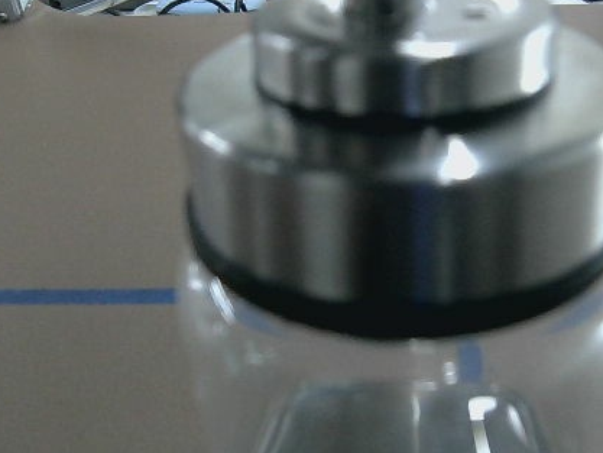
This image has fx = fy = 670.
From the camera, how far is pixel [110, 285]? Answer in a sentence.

It's about 31.3 cm away.

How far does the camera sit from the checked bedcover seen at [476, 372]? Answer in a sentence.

I don't see the checked bedcover anywhere in the frame.

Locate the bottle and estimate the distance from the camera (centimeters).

[409, 217], 15.7 cm

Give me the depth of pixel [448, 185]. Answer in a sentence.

Pixel [448, 185] sits about 15.6 cm away.

